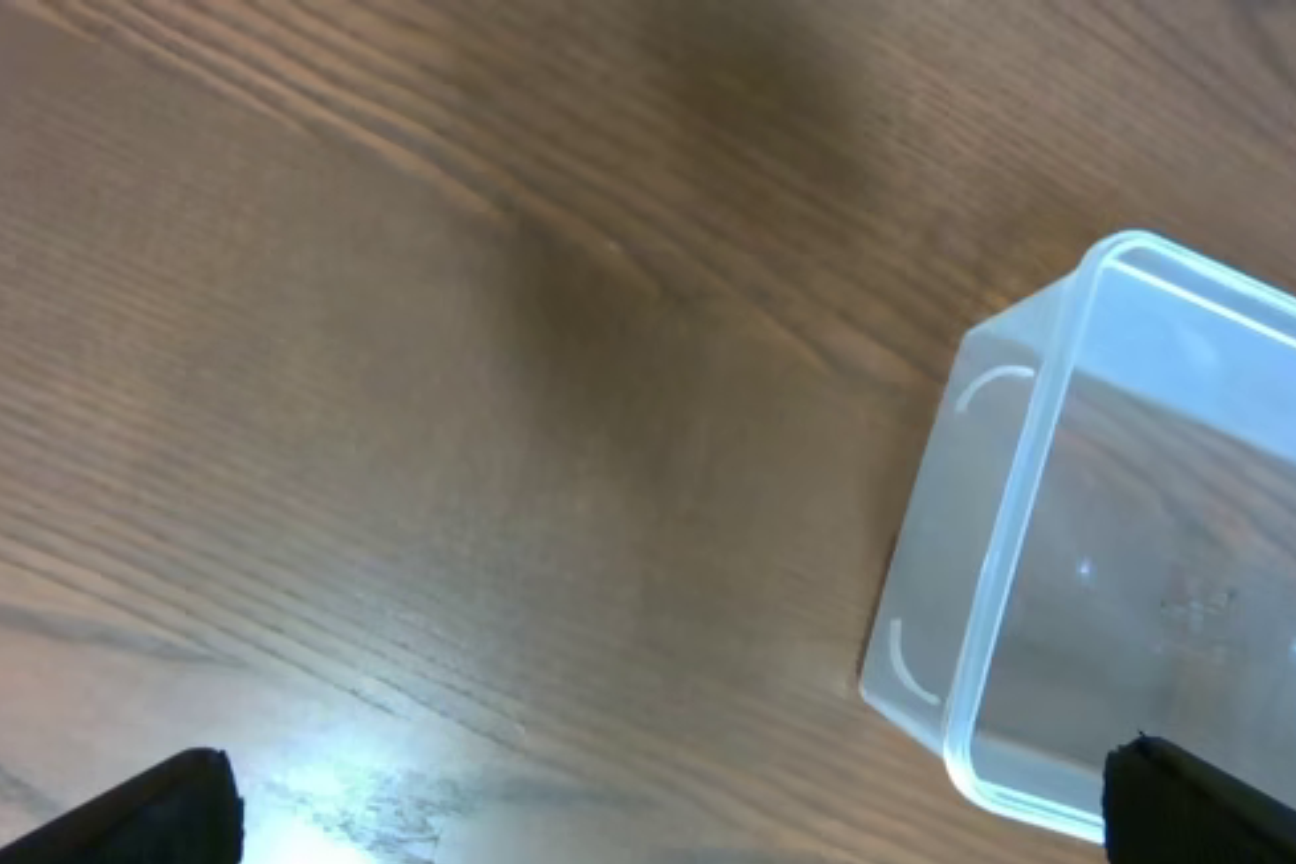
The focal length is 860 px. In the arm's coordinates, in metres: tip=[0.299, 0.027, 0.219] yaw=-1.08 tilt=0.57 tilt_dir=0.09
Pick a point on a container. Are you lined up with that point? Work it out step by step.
Container: at (1215, 565)
Spot straight below the gripper: (548, 609)
Error right in the picture ≈ 0.295 m
Error up in the picture ≈ 0.016 m
Picture right, in the arm's axes = (cos(yaw), sin(yaw)) = (cos(-1.08), sin(-1.08)) = (0.471, -0.882)
Picture up, in the arm's axes = (-sin(yaw), cos(yaw)) = (0.882, 0.471)
Move = error right × picture right + error up × picture up = 0.295 × (0.471, -0.882) + 0.016 × (0.882, 0.471) = (0.153, -0.253) m
Goal = tip + move = (0.299, 0.027) + (0.153, -0.253) = (0.452, -0.226) m
Distance to move = √(0.153² + (-0.253)²) = 0.296 m
Lined up (within 0.02 m)? 0.296 ≥ 0.02, so no
